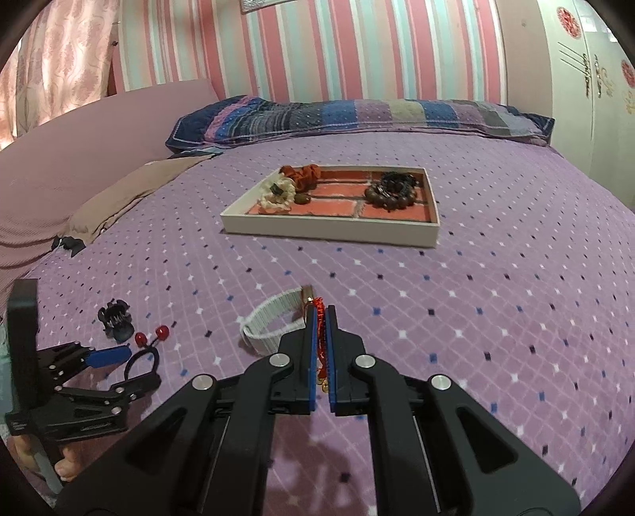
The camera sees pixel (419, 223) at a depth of 281 mm.
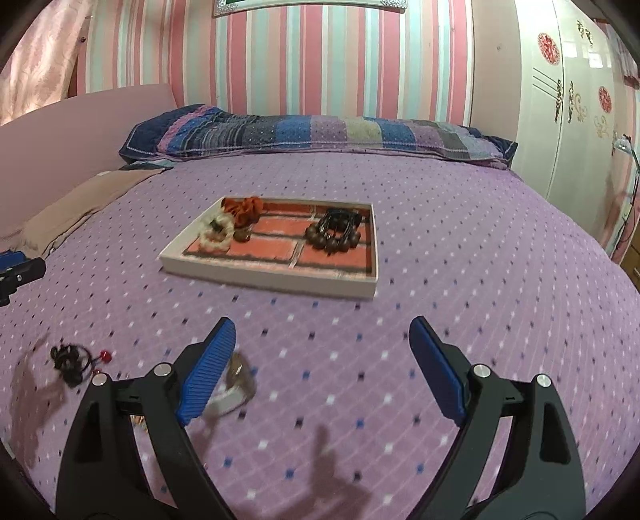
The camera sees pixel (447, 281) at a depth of 337 mm.
